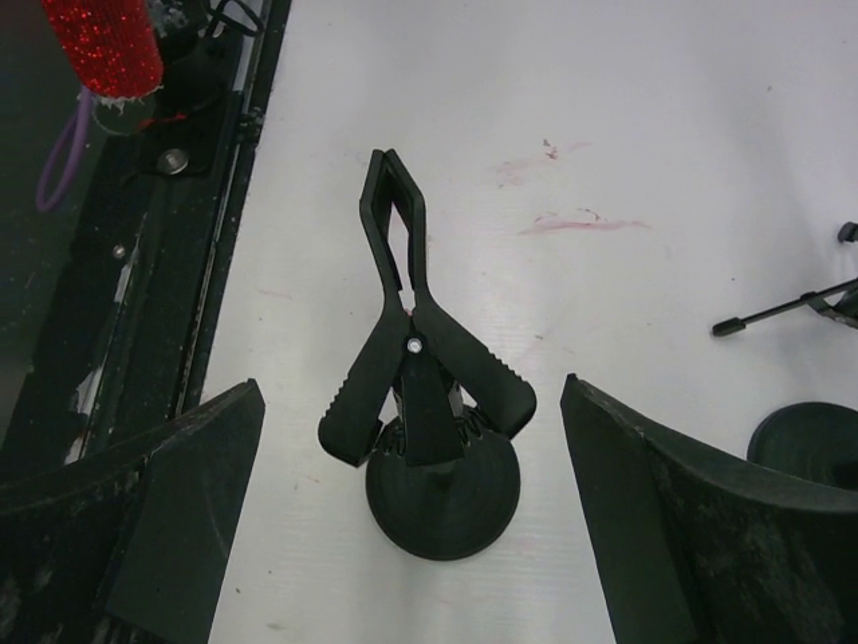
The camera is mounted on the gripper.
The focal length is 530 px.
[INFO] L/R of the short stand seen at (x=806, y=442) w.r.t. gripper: right
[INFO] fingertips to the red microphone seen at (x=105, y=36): 20.6 centimetres
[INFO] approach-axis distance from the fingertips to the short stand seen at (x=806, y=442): 9.0 centimetres
